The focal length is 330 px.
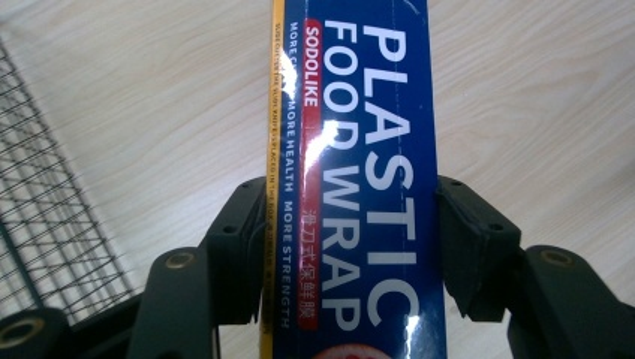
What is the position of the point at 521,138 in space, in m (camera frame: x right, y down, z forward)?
(0.159, -0.032, 0.251)

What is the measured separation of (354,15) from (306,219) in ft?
0.22

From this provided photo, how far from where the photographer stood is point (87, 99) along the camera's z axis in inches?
9.25

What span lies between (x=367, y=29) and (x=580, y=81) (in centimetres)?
25.1

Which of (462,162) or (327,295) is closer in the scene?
(327,295)

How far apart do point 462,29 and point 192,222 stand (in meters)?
0.26

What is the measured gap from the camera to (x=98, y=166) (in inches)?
9.04

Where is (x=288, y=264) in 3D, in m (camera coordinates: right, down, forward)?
(-0.007, 0.021, 0.082)

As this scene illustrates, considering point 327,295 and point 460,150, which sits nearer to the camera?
point 327,295

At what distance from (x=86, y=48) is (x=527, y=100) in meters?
0.34

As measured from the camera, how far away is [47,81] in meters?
0.23

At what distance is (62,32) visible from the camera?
0.24 m

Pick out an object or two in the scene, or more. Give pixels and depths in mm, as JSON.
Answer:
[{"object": "plastic wrap box", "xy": [360, 186], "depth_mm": 89}]

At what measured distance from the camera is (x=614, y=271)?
0.794 ft

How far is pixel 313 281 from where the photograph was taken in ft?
0.27

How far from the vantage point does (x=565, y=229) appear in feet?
0.80

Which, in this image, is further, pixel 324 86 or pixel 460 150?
pixel 460 150

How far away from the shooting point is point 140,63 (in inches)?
9.48
